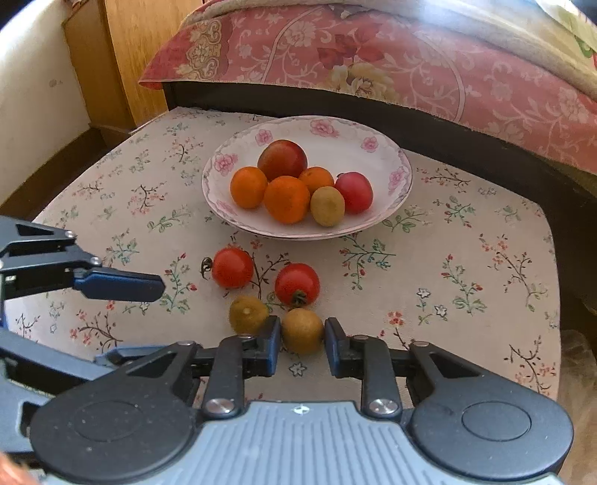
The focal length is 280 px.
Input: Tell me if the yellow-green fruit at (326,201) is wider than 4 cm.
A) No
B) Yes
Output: A
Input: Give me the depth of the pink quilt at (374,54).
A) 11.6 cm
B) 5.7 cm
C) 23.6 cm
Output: C
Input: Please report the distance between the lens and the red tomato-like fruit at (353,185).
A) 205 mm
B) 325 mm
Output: A
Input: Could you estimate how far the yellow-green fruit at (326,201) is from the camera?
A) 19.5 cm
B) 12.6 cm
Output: A
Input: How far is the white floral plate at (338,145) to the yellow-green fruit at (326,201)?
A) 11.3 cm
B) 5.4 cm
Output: A
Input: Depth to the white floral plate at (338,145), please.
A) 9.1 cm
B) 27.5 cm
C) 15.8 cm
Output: B
